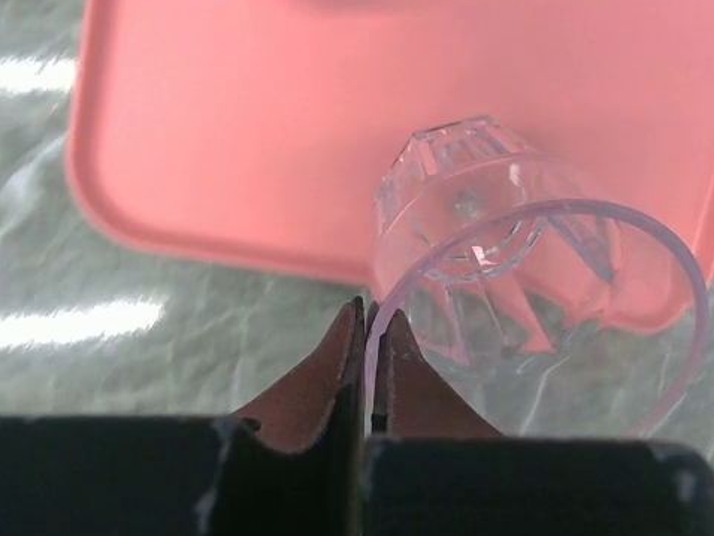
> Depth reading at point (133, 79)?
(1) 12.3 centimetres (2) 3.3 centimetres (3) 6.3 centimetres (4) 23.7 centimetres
(4) 23.7 centimetres
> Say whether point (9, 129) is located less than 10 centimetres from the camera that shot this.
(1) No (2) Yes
(1) No
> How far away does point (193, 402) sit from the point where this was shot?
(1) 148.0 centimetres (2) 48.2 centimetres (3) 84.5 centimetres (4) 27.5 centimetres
(4) 27.5 centimetres
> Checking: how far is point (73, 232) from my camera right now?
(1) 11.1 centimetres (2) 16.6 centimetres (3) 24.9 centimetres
(3) 24.9 centimetres
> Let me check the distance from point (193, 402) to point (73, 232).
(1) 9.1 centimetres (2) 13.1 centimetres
(1) 9.1 centimetres
